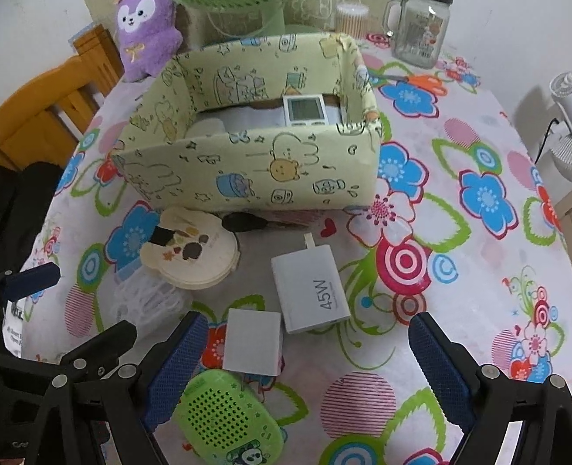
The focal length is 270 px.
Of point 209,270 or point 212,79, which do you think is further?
point 212,79

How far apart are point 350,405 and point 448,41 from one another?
0.647 metres

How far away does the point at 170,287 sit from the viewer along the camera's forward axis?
0.196 metres

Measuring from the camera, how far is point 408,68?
332 millimetres

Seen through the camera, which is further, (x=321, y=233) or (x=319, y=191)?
(x=321, y=233)

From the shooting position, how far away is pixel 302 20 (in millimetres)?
394

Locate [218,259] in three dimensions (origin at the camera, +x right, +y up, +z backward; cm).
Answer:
(-5.4, -2.1, -20.7)

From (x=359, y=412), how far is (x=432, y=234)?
16.3 cm

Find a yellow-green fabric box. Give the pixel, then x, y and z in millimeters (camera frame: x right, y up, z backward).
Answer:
[266,165], at (-13, 44, -173)

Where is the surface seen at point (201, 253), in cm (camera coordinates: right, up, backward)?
(-6.7, -1.6, -20.5)

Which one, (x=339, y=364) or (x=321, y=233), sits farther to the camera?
(x=321, y=233)

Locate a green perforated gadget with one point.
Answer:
(227,422)

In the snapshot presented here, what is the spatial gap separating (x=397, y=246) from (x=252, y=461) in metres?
0.211

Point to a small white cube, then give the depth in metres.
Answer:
[253, 342], 0.171 metres

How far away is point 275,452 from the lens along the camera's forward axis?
0.478ft

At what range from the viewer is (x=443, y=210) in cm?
22.2

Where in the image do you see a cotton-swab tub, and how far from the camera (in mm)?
(351, 19), 324 mm

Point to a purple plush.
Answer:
(147,26)

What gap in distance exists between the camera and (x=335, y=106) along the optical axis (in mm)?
281

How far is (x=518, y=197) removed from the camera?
8.62 inches

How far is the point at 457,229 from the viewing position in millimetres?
213

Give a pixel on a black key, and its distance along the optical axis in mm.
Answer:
(245, 222), 235 mm

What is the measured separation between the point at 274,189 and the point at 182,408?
18.7 centimetres
